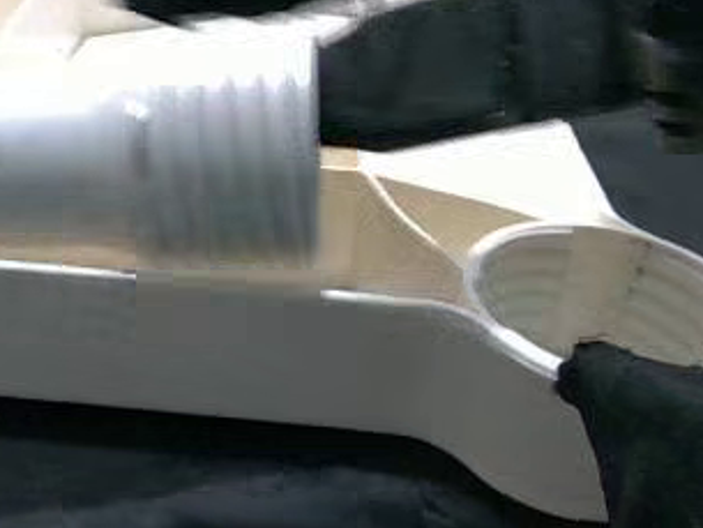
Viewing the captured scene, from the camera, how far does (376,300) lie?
0.572 feet

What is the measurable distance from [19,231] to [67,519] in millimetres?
54

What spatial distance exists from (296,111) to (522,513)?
87mm

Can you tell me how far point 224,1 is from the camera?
5.12 inches

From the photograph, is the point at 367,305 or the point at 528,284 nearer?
the point at 367,305

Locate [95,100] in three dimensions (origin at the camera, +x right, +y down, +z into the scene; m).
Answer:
(-0.042, -0.027, 0.154)

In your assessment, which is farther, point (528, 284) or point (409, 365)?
point (528, 284)

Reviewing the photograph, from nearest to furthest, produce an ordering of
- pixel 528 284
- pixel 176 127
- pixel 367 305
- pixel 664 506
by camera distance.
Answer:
1. pixel 664 506
2. pixel 176 127
3. pixel 367 305
4. pixel 528 284

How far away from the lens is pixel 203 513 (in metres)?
0.172

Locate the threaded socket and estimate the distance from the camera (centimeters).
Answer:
[623, 296], 21.5 centimeters

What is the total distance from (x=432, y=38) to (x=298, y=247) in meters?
0.040

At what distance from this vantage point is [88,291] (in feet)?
0.577

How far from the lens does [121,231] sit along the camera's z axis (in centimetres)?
16.1

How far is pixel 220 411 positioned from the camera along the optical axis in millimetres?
192

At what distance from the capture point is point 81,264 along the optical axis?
0.172 meters

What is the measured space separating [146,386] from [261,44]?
7.5 centimetres

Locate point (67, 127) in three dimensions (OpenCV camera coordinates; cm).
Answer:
(-4.7, -2.3, 15.3)

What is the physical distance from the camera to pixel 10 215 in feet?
0.529
